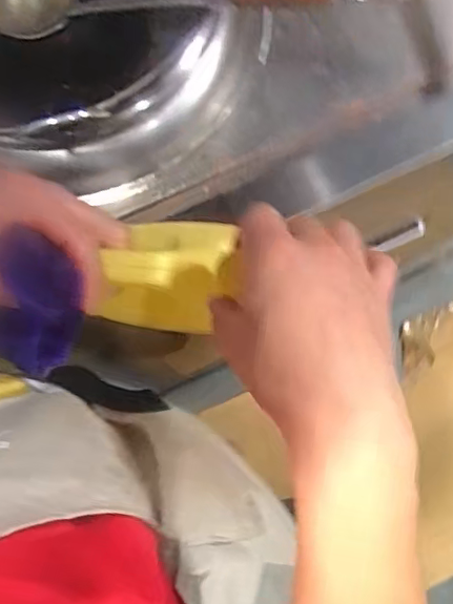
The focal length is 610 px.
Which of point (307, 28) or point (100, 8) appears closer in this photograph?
point (100, 8)

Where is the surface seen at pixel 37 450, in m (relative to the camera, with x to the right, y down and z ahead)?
(-0.089, 0.072, 0.301)

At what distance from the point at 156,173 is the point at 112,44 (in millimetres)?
175

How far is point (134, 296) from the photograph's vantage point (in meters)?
0.40

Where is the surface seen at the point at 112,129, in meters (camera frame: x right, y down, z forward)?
(-0.137, -0.213, 0.803)

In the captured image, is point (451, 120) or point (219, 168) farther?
point (219, 168)

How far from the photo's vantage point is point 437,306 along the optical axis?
1468 mm

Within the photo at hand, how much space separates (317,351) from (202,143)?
2.108 feet

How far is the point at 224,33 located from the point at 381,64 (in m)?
0.22

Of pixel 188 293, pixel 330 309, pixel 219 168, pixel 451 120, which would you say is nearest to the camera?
pixel 330 309

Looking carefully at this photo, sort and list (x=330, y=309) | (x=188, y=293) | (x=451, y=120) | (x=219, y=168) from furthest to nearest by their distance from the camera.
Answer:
(x=219, y=168)
(x=451, y=120)
(x=188, y=293)
(x=330, y=309)

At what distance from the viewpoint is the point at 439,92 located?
2.623 feet

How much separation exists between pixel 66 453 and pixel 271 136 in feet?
2.05

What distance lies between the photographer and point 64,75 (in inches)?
33.11

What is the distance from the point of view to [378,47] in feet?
2.79

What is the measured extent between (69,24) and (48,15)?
0.03 metres

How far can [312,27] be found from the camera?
0.87 m

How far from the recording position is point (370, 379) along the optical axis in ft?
0.87

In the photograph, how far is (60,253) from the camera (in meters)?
0.36

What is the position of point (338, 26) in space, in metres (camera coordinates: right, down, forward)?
(0.161, -0.385, 0.867)

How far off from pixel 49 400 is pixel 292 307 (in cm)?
16.8

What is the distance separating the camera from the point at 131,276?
0.38m

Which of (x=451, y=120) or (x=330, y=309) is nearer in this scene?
(x=330, y=309)
